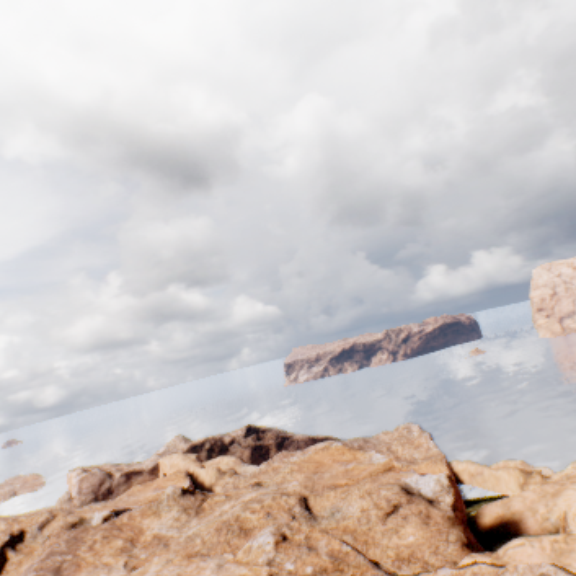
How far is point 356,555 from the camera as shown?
37.0 meters

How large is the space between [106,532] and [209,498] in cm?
1129

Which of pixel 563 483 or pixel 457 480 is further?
pixel 457 480

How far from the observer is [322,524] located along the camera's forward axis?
4430 cm

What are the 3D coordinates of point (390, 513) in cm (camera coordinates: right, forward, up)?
(795, 4157, -1764)

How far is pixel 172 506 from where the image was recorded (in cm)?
5866

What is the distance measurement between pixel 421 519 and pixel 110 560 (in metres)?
27.8

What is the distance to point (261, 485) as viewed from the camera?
60411 millimetres

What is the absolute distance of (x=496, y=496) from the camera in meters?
67.0

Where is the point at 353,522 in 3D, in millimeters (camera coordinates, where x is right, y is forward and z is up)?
(5249, 43349, -19180)

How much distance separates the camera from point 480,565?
25.4 meters

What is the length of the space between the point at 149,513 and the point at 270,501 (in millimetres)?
19217

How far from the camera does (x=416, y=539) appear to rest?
3877 cm

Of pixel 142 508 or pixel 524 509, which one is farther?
pixel 142 508

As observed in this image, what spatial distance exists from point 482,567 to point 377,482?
20.8m

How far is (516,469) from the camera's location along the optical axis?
63441mm

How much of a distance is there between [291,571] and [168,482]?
48.9 metres

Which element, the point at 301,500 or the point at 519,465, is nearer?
the point at 301,500

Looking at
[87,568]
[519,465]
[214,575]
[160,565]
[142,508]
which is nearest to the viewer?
[214,575]

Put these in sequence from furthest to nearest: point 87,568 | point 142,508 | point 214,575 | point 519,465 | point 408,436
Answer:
point 408,436, point 519,465, point 142,508, point 87,568, point 214,575

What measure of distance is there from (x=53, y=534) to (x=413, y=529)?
135 feet

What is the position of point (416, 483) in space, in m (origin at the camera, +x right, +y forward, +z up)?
(10.85, 45.09, -16.70)

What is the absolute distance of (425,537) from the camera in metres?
38.7
